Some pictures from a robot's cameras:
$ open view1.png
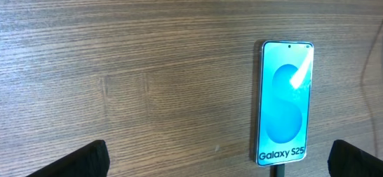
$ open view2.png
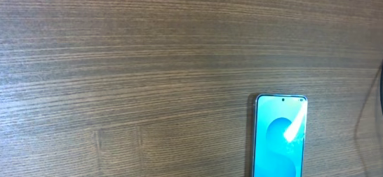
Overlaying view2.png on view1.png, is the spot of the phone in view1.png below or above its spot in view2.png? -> above
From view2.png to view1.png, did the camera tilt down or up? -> down
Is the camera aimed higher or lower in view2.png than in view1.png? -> higher
